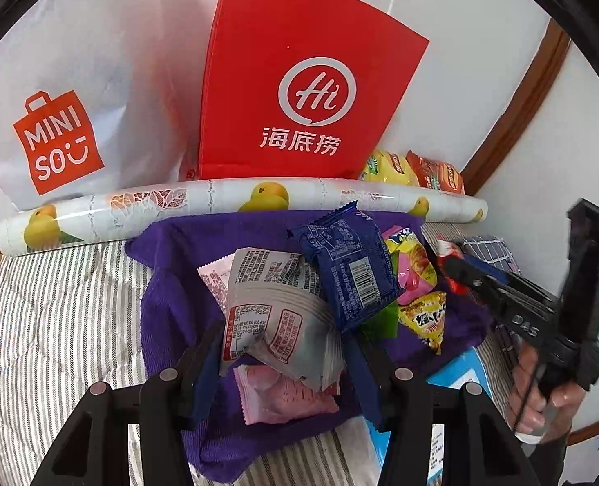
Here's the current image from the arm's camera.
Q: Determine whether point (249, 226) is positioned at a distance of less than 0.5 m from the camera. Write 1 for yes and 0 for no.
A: 1
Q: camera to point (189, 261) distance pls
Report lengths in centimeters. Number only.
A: 21.5
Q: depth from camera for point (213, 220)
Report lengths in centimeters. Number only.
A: 23.4
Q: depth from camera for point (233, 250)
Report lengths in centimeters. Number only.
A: 24.3
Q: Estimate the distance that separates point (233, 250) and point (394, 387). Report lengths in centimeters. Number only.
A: 20.4
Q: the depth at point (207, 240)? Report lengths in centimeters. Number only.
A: 23.3
